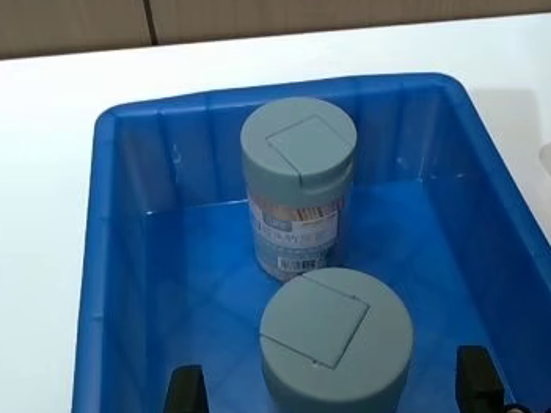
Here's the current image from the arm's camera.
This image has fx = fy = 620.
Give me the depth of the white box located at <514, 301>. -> I can't tell, because I don't see any white box.
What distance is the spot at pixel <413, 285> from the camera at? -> Approximately 0.301 meters.
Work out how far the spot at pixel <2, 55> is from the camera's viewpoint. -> Roughly 0.438 meters from the viewpoint.
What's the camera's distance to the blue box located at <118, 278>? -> The blue box located at <118, 278> sits about 0.237 meters away.
